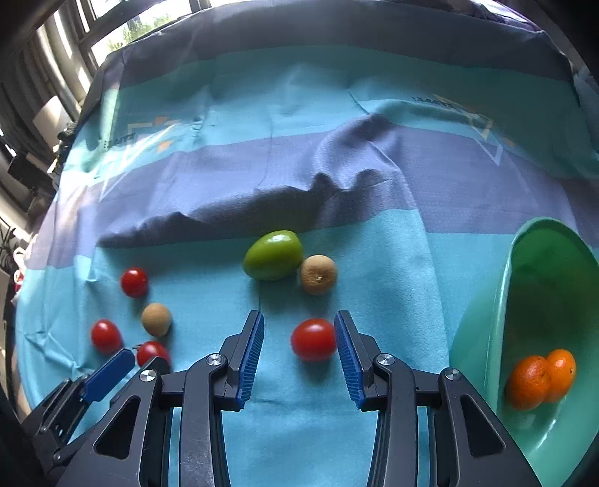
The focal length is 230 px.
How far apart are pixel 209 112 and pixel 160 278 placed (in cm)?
28.3

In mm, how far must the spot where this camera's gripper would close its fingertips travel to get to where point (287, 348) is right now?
34

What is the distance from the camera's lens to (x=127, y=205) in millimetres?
233

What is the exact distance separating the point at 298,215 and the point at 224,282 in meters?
0.078

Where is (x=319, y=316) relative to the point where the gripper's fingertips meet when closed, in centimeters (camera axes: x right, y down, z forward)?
(1.3, 0.5, 2.8)

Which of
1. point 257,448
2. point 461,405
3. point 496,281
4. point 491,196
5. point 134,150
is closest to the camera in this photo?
point 461,405

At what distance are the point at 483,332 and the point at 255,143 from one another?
0.924 ft

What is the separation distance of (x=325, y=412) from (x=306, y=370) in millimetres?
33

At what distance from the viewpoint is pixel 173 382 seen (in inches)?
2.62

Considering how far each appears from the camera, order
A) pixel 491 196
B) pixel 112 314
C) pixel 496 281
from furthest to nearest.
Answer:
pixel 491 196, pixel 112 314, pixel 496 281

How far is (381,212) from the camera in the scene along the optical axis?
15.7 cm

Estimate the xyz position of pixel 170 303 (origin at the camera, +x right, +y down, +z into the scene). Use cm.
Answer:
(-10.8, 3.9, 17.2)

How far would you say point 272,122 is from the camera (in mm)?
271

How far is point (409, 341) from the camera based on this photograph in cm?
11.8

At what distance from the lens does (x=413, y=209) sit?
151mm

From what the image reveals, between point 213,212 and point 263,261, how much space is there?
6.1 cm

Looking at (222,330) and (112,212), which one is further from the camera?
(112,212)

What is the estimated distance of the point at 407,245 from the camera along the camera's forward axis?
139 millimetres

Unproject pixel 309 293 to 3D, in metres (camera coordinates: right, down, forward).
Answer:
(0.008, 0.024, 0.156)

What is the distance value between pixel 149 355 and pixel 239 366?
0.359 feet

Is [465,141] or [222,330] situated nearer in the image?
[222,330]

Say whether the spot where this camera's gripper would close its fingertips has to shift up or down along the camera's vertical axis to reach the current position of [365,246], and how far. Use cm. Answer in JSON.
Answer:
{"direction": "up", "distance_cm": 4.4}

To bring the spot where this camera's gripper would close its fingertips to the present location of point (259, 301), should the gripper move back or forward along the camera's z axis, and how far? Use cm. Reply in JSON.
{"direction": "forward", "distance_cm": 3.8}

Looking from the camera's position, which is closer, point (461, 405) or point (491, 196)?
point (461, 405)

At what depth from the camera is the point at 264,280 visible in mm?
174

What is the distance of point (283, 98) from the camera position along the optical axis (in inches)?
11.51

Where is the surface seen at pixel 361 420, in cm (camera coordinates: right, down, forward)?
(4.0, 10.5, 11.8)
